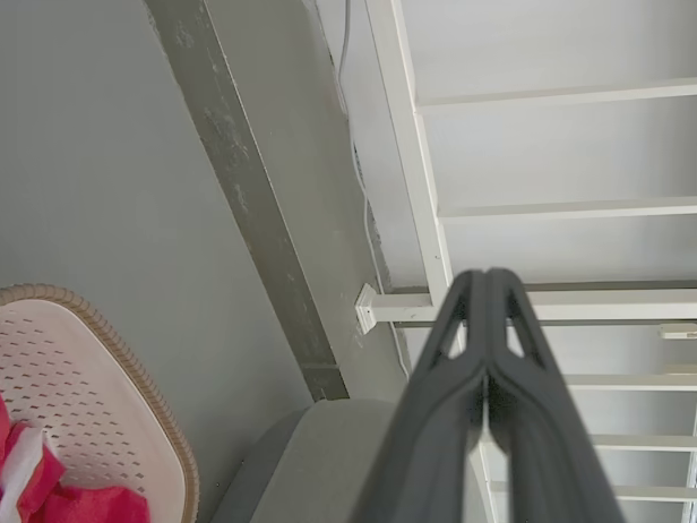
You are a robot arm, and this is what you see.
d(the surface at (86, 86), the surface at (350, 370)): 619 mm
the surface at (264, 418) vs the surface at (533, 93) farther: the surface at (264, 418)
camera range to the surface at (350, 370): 1028 mm
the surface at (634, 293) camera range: 895 mm
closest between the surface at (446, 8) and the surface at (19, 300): the surface at (19, 300)
